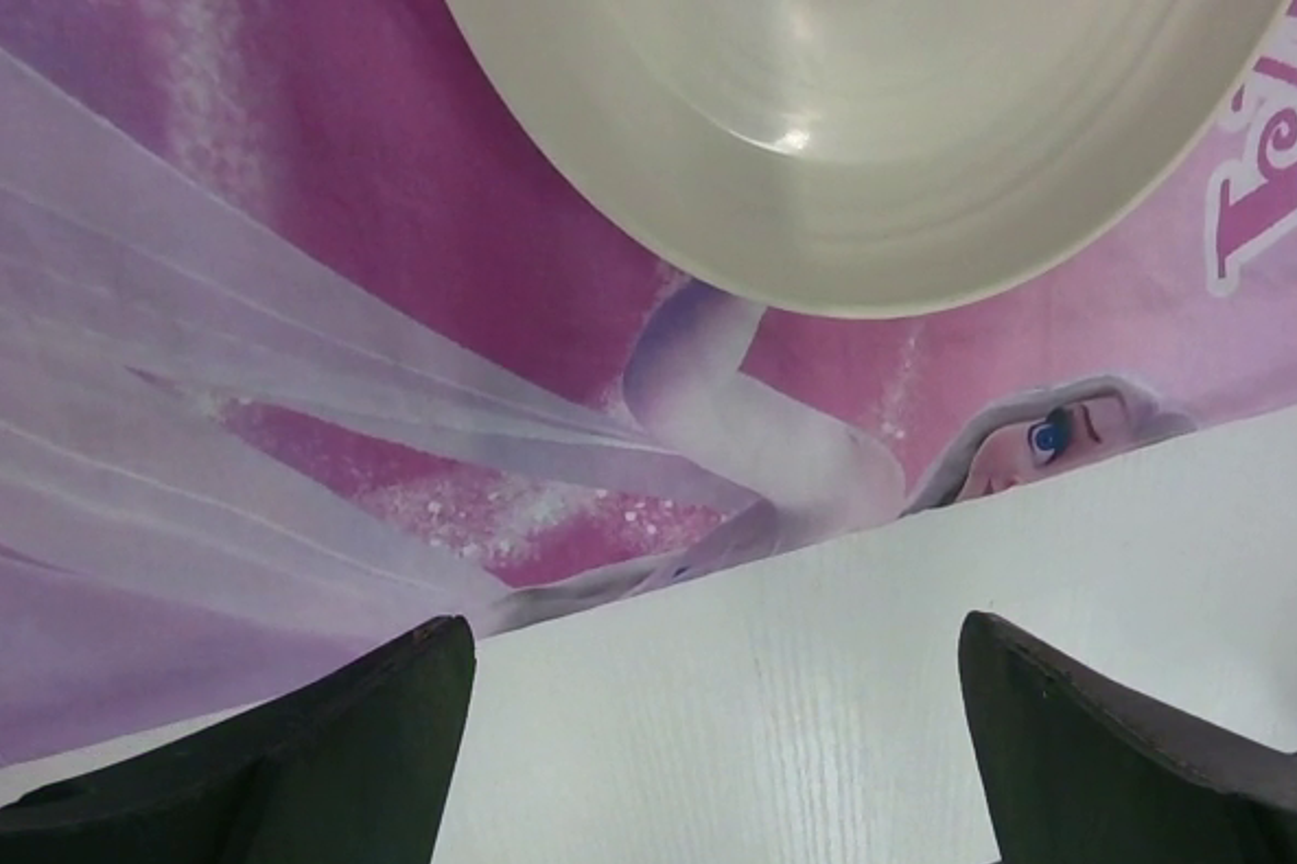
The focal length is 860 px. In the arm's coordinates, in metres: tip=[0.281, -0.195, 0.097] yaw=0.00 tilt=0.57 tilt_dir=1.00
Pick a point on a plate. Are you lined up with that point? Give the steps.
Plate: pixel (849, 158)
Going straight down, the gripper lands at: (616, 491)
Error right in the picture ≈ 0.057 m
Error up in the picture ≈ 0.077 m
Picture right, in the arm's axes = (cos(yaw), sin(yaw)) = (cos(0.00), sin(0.00)) = (1.000, 0.000)
Picture up, in the arm's axes = (-sin(yaw), cos(yaw)) = (0.000, 1.000)
Move = error right × picture right + error up × picture up = 0.057 × (1.000, 0.000) + 0.077 × (0.000, 1.000) = (0.057, 0.077) m
New position = tip + move = (0.281, -0.195) + (0.057, 0.077) = (0.338, -0.118) m
Length of the move = √(0.057² + 0.077²) = 0.096 m
Lined up (within 0.02 m)? 0.096 ≥ 0.02, so no
